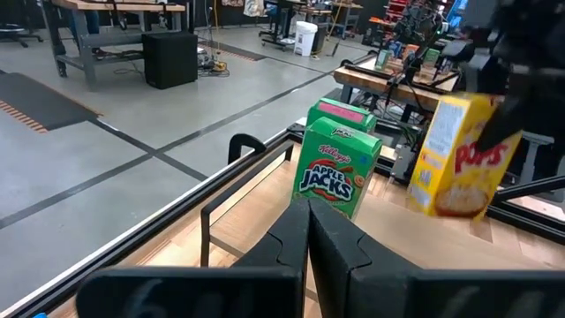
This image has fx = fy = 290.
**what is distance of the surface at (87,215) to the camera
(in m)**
1.668 m

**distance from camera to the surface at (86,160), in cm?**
212.4 cm

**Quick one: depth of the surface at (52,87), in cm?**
308.1 cm

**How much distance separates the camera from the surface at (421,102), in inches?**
64.0 in

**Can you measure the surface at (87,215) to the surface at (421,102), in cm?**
205.1 cm

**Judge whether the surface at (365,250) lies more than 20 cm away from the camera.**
nope

